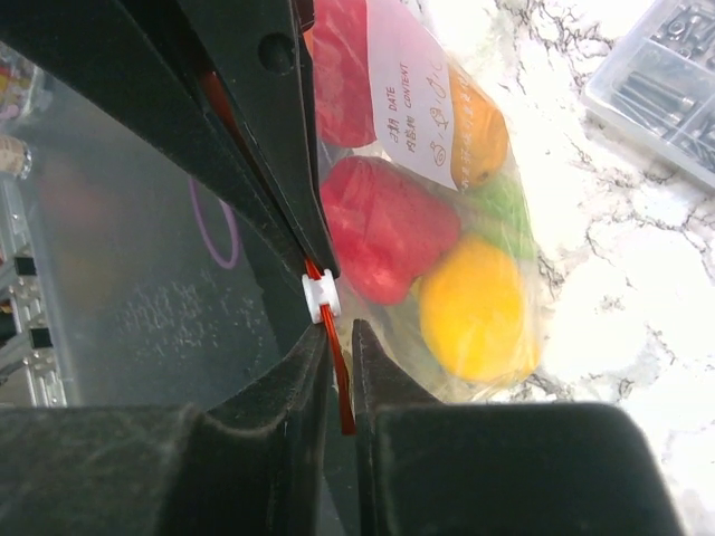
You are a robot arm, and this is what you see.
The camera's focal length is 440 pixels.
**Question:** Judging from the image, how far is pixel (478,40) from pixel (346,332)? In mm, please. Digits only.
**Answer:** 336

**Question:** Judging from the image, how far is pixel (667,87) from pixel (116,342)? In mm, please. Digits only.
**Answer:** 640

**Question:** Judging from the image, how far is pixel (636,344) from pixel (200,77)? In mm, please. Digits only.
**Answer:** 335

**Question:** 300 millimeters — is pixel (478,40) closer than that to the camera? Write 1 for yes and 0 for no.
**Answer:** 0

